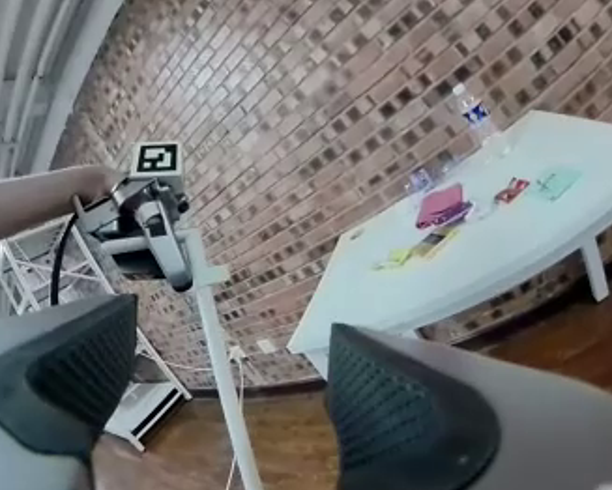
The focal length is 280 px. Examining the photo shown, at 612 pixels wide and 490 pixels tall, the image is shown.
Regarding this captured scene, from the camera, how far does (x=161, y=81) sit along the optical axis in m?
1.066

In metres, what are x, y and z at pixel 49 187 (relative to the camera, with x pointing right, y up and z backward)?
(-0.296, 0.050, -0.241)

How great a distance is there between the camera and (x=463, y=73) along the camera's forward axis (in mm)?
780

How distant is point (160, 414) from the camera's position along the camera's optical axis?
197.2 cm

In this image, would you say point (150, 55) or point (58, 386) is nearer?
point (58, 386)

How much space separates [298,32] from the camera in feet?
2.738

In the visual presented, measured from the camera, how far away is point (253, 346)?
5.392 feet

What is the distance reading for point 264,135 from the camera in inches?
41.70

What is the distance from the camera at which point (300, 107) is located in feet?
3.181

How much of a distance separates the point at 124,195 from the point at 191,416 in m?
2.252

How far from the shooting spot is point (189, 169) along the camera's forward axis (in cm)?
124.4

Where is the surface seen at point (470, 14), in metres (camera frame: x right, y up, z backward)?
(0.572, 0.658, -0.680)

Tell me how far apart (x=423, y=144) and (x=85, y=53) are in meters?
1.906

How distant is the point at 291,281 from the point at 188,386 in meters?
1.548

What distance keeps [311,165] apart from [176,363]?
6.245 ft

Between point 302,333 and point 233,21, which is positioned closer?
point 302,333

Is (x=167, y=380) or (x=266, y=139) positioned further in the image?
(x=167, y=380)

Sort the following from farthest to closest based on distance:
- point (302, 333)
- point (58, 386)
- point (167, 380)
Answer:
point (167, 380) > point (302, 333) > point (58, 386)

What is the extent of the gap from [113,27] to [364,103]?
4.610 feet

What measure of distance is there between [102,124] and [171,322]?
1.428 meters

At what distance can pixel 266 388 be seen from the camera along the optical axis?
1775mm

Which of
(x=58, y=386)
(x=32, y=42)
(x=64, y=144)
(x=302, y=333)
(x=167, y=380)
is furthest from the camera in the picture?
(x=167, y=380)

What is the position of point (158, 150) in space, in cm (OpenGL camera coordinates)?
(-18.1, 11.2, -30.3)
